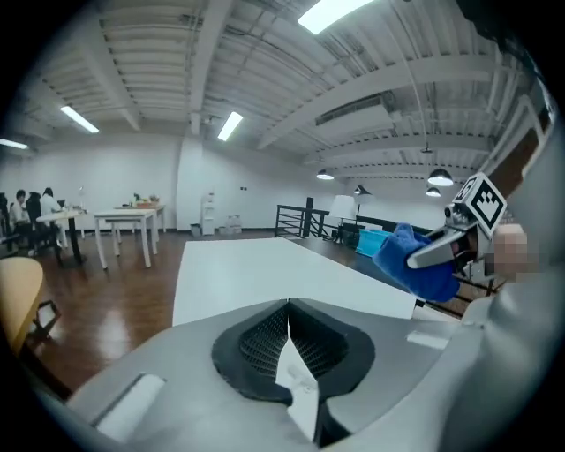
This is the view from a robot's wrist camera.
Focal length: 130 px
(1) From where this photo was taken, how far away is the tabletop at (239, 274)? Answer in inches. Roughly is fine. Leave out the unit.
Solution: 16
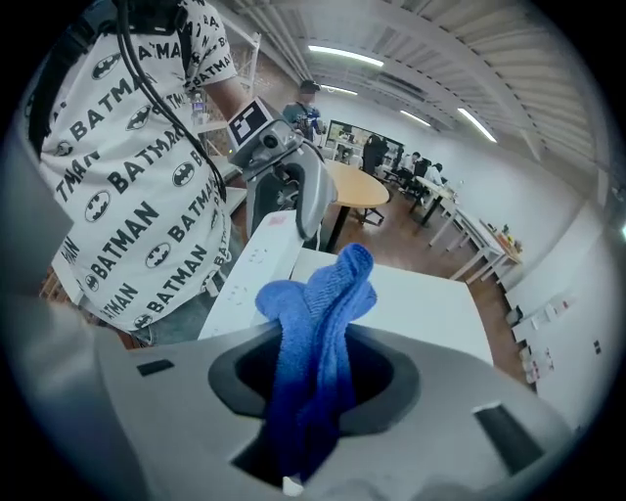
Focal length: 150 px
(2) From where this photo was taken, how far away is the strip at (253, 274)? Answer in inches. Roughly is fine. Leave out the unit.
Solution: 5
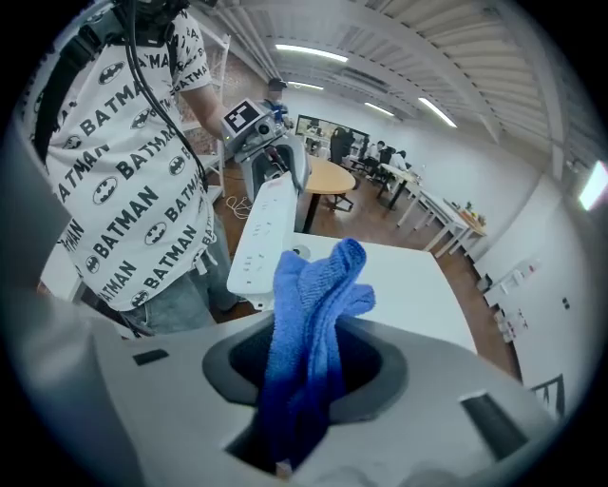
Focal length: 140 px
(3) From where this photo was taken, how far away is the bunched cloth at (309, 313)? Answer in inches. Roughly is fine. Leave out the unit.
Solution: 3
